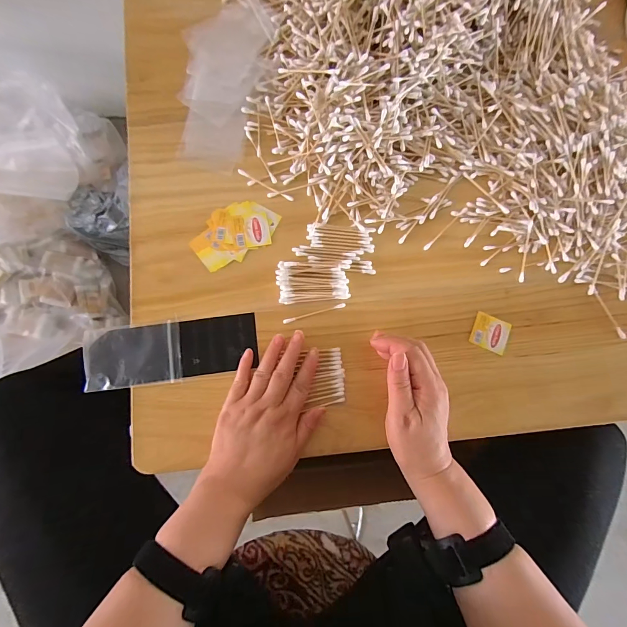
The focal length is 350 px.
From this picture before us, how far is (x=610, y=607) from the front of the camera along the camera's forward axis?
0.87 m

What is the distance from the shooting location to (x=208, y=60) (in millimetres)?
426

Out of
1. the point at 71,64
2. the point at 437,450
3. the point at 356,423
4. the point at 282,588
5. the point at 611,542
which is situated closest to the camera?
the point at 437,450

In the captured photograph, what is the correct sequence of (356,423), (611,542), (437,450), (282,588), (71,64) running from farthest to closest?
1. (611,542)
2. (71,64)
3. (282,588)
4. (356,423)
5. (437,450)

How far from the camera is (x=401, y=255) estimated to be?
0.42 meters

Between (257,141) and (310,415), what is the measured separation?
321 mm

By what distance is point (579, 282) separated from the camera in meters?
0.43

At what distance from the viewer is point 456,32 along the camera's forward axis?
39.6 centimetres

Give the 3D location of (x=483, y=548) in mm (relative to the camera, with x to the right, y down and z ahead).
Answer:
(142, 197, 296)

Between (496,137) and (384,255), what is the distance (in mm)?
205

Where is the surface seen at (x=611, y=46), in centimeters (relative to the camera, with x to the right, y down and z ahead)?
(40.7, -36.5, 48.3)

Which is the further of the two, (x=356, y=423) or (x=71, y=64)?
(x=71, y=64)

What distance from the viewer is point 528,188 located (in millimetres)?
420

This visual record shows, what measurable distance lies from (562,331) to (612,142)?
0.799 ft

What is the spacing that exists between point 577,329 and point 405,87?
35.1cm

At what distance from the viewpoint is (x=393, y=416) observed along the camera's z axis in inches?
12.68

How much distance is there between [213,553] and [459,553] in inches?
8.14

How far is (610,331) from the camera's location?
429mm

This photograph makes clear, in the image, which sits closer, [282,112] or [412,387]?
[412,387]

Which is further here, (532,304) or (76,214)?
(76,214)

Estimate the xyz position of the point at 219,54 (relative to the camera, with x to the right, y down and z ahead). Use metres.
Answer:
(-0.115, -0.316, 0.430)

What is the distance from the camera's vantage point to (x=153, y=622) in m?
0.26

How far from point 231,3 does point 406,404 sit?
1.692 ft
